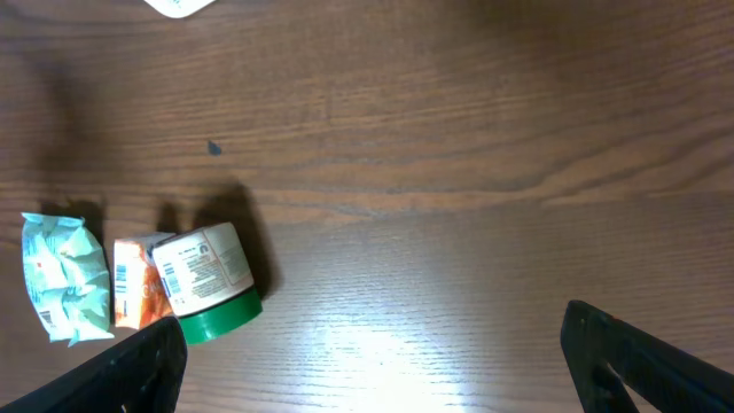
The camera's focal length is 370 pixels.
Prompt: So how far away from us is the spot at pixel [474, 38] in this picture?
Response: 300 millimetres.

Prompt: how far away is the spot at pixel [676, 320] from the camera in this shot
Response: 288 millimetres.

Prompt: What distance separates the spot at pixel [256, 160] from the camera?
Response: 336 millimetres.

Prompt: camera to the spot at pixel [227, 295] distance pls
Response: 287 millimetres.

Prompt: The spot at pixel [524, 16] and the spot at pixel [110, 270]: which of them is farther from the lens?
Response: The spot at pixel [110, 270].

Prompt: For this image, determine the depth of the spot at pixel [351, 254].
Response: 327 millimetres.

